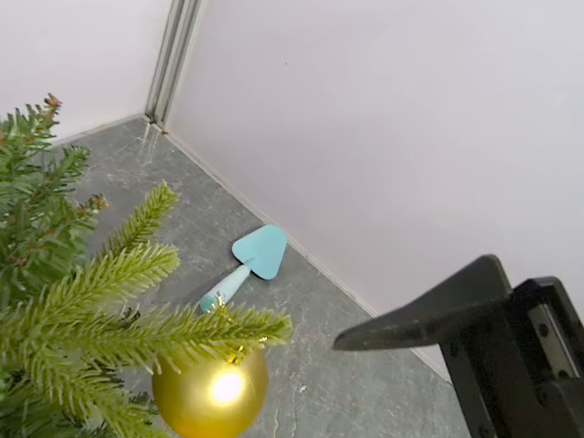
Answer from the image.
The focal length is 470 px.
Is the spot at (119,64) at less than 2000mm from the camera?
[A] Yes [B] No
[A]
If I'm looking through this camera, how far away is the spot at (429,148)?
[A] 1747mm [B] 2906mm [C] 631mm [D] 1050mm
[C]
Camera distance of the spot at (552,178)?
[A] 2749mm [B] 268mm [C] 582mm [D] 1264mm
[C]
What's the camera's distance to the spot at (419,265)?
[A] 339mm [B] 167mm [C] 688mm
[C]
Give me the depth of the spot at (510,151).
[A] 128mm [B] 590mm [C] 275mm [D] 1267mm
[B]
what's the real distance the spot at (429,148) to the spot at (419,265)
[A] 157mm [B] 95mm
[A]
how far away is the spot at (187,16) from the camera in this shot
[A] 252mm [B] 428mm [C] 1228mm [D] 725mm
[D]
